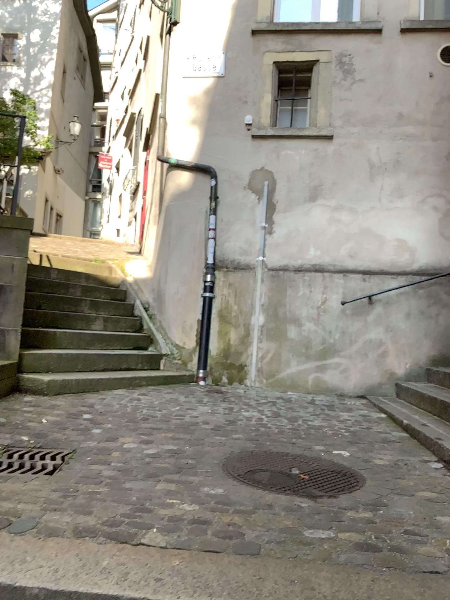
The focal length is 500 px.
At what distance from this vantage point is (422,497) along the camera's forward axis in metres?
2.24

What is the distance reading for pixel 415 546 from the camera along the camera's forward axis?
5.73 feet

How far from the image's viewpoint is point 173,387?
192 inches

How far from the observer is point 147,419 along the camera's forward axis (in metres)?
3.46

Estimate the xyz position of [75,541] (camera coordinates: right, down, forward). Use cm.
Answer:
(-49, 79, 163)

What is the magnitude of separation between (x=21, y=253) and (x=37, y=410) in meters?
1.41

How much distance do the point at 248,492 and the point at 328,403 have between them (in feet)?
7.86

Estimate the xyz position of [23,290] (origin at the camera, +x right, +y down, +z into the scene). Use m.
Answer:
(-1.75, -0.07, 4.32)

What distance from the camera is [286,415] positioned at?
385 centimetres

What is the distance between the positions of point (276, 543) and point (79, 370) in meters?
3.07

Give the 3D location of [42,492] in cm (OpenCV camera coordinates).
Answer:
(-75, 79, 203)

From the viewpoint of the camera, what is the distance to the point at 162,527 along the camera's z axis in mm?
1764

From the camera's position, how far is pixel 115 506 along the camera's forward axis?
1.92 meters

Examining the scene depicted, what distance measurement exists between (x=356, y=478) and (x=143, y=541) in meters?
1.20

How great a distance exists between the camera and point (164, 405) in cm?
399

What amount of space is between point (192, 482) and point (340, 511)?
2.12 feet

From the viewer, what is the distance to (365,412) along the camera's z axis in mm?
4062
